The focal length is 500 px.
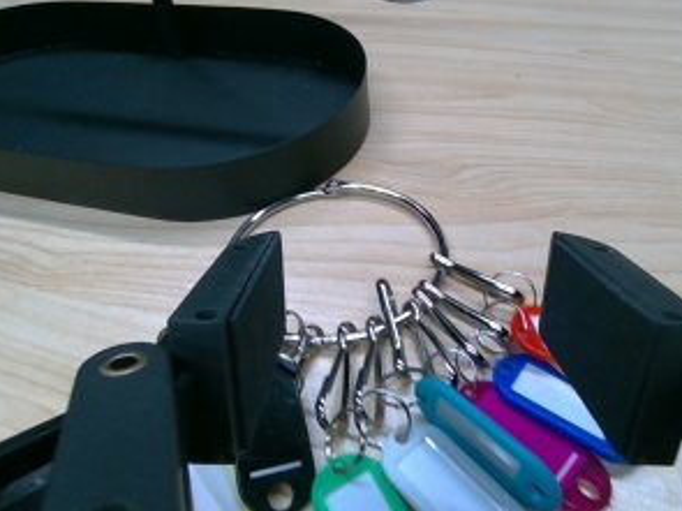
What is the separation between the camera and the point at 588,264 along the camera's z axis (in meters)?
0.09

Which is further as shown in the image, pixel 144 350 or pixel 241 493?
pixel 241 493

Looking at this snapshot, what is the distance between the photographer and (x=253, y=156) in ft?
0.68

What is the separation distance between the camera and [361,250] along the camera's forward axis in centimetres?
20.3

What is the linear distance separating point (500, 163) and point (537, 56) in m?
0.12

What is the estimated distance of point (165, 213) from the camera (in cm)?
22.5

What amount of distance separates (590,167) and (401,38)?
172 millimetres

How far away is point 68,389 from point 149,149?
13.9 cm

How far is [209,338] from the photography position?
0.07 metres

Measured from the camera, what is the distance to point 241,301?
0.08 metres

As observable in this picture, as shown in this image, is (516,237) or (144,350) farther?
(516,237)

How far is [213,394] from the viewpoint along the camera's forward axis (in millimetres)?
74

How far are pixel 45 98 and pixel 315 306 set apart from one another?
0.806 feet

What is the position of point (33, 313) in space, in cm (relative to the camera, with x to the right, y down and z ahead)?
(-11.7, 2.2, 19.9)

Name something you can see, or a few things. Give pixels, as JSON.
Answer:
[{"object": "ring", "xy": [341, 200]}]

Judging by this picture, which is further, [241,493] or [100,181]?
[100,181]

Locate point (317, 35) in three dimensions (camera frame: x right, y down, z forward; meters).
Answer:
(-0.013, -0.129, 0.295)

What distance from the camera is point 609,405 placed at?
0.08 m
